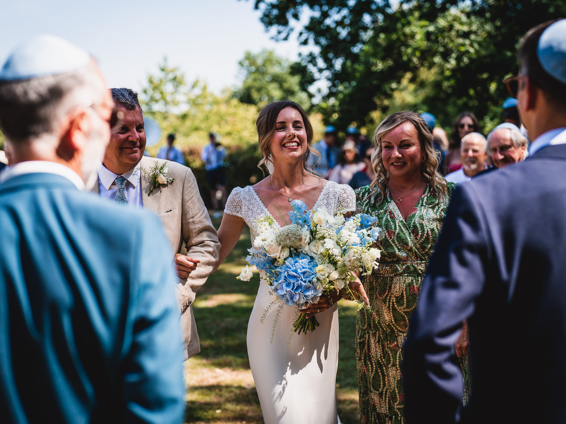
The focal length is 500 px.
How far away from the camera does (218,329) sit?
24.9 feet

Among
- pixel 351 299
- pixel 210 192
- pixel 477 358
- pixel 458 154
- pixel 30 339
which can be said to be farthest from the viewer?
pixel 210 192

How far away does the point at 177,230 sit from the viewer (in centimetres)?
351

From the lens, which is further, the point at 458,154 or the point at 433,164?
the point at 458,154

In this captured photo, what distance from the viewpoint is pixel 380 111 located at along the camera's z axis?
16.1m

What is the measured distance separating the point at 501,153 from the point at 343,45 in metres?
10.4

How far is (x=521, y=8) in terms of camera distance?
1180 centimetres

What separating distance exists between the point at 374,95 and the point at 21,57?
1311cm

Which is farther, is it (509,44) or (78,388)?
(509,44)

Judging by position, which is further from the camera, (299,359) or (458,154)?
(458,154)

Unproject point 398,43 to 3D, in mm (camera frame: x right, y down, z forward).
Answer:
(2882, -4187, 12530)

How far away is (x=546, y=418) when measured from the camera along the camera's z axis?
1448mm

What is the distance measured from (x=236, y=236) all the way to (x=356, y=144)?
352 inches

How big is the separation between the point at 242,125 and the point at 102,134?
33378mm

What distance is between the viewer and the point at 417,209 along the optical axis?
369cm

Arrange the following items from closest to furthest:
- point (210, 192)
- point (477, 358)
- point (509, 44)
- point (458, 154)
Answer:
point (477, 358)
point (458, 154)
point (509, 44)
point (210, 192)

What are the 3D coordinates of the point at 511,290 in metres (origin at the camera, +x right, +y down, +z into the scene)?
(0.67, 0.23, 1.48)

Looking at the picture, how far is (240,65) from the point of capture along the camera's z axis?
232ft

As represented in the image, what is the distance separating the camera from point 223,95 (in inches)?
2109

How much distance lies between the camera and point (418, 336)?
151 cm

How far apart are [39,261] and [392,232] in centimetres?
279

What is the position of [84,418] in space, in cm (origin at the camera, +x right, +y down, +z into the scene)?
(-53, 56, 136)

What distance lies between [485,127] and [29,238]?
55.2 ft
